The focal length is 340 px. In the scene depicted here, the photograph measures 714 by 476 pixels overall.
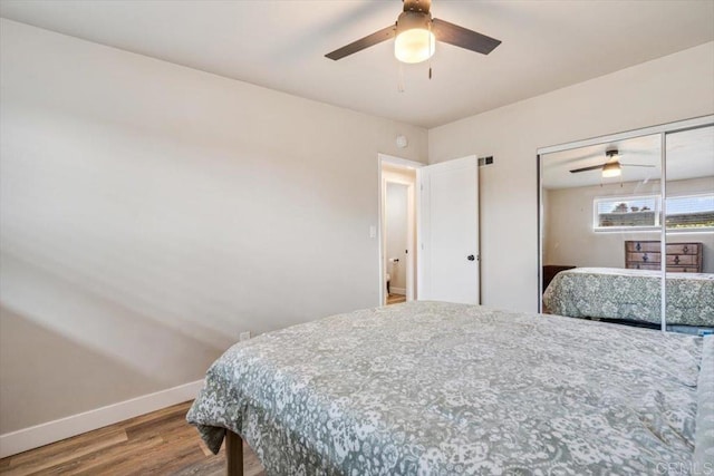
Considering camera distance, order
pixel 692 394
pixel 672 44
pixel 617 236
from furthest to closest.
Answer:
pixel 617 236 → pixel 672 44 → pixel 692 394

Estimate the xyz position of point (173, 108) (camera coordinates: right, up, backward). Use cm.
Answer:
(-136, 96, -248)

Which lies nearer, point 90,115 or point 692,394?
point 692,394

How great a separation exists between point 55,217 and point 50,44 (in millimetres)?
1078

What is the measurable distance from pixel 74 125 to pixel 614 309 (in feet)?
13.8

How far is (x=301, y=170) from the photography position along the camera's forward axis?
3.12 meters

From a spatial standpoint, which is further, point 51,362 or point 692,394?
point 51,362

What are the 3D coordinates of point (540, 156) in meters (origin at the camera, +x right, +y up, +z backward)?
(1.76, 0.78, -3.23)

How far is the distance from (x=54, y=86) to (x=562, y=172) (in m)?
3.94

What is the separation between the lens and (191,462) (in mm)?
1796

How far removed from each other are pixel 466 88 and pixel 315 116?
1.40 meters

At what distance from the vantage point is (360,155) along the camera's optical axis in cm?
355

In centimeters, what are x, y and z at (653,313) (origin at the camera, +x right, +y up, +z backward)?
(229, -59, -259)

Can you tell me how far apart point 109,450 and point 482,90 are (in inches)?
149

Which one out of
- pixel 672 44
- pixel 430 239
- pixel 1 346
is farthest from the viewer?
pixel 430 239

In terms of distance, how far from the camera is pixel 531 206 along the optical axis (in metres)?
3.28

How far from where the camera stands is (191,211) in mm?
2543

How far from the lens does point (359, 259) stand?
3529 millimetres

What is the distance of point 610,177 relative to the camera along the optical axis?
2846 mm

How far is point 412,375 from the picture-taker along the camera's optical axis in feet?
3.47

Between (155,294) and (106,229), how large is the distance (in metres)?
0.54

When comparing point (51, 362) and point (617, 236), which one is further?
point (617, 236)

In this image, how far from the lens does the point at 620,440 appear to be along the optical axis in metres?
0.69
